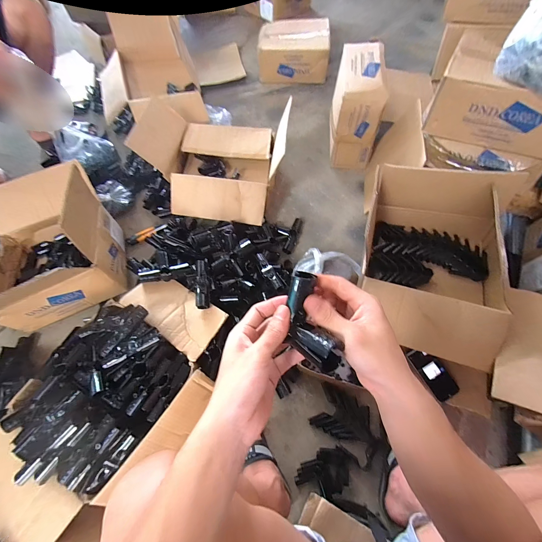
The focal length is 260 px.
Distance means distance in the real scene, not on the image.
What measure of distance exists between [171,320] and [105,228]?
383 mm

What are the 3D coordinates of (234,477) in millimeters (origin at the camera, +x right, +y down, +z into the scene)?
(-33, 188, 239)

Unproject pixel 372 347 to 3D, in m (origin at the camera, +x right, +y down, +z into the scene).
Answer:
(0.101, 0.077, 0.261)

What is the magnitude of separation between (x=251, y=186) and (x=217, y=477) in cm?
76.7

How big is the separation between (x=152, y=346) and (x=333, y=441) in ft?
1.615

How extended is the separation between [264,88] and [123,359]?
1.377 metres

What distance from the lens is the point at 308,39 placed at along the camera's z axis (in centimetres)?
126.1

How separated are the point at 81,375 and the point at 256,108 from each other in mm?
1274

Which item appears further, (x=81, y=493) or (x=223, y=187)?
(x=223, y=187)

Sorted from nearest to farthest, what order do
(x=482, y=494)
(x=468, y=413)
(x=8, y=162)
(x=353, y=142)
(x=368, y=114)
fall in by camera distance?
(x=482, y=494) < (x=468, y=413) < (x=368, y=114) < (x=353, y=142) < (x=8, y=162)

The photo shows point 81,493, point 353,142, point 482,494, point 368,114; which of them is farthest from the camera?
point 353,142

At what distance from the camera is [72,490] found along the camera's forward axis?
509 millimetres

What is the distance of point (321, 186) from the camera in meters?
1.025

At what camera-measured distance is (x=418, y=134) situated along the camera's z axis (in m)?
0.809

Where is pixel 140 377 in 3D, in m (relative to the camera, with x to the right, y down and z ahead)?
(-0.286, 0.233, 0.572)

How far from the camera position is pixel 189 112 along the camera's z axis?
3.405 ft

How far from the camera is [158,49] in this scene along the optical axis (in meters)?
1.146

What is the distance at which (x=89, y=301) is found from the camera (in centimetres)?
76.0

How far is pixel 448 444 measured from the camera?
10.41 inches

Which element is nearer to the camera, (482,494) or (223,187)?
(482,494)

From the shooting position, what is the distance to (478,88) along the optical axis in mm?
605

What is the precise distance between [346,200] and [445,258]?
40.5 cm
